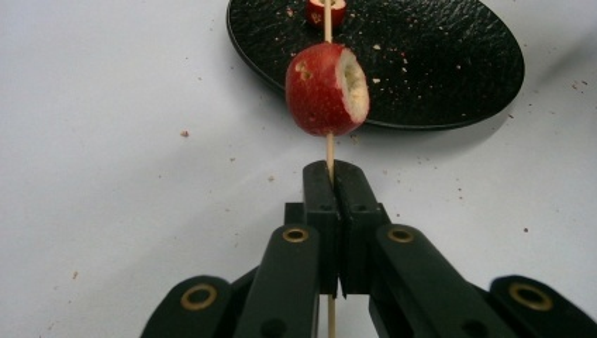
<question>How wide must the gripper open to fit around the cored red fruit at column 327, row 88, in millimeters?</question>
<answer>The cored red fruit at column 327, row 88: about 24 mm.</answer>
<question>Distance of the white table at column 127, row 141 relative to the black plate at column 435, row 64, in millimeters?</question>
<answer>Just about 207 mm.</answer>
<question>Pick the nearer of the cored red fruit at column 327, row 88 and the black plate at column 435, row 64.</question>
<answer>Looks like the cored red fruit.</answer>
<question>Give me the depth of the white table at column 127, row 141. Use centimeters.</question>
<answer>16.6 cm.</answer>
